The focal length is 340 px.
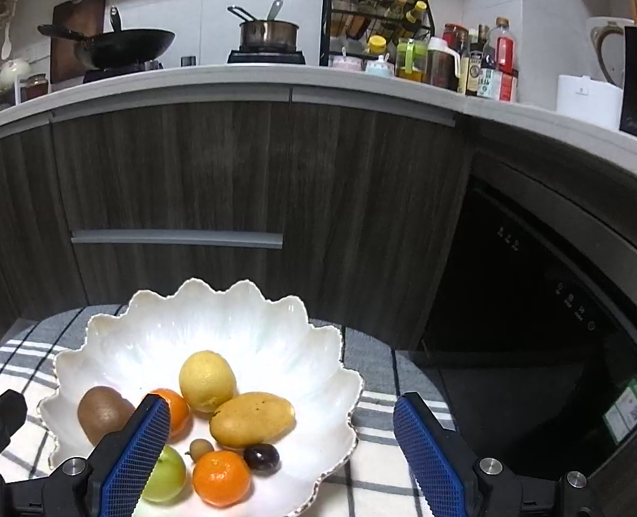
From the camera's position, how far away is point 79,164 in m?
0.655

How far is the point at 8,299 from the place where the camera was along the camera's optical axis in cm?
80.2

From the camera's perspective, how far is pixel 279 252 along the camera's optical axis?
2.642 feet

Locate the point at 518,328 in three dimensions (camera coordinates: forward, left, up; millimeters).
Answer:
(485, -339, -103)

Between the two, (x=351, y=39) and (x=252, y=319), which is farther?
(x=351, y=39)

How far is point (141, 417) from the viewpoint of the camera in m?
0.088

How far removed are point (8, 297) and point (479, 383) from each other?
1.435 m

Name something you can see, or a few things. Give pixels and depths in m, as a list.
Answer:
- kiwi [103, 414]: 0.207 m
- mango [253, 418]: 0.250 m
- green apple [168, 476]: 0.188 m
- small longan [201, 446]: 0.229 m
- dark grape [261, 456]: 0.229 m
- black built-in appliance [549, 339]: 0.399 m

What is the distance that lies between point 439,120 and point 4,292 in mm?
1406

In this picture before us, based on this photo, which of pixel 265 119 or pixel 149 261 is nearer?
pixel 265 119

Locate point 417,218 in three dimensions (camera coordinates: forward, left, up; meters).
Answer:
(0.777, -0.236, 0.100)

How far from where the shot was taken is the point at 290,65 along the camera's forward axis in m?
0.590

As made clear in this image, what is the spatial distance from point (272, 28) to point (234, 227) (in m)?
0.569

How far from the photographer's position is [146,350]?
324 mm

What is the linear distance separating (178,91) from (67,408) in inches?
25.02

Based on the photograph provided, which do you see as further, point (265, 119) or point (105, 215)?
point (105, 215)

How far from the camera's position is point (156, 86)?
0.580 meters

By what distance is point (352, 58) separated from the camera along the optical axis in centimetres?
84.0
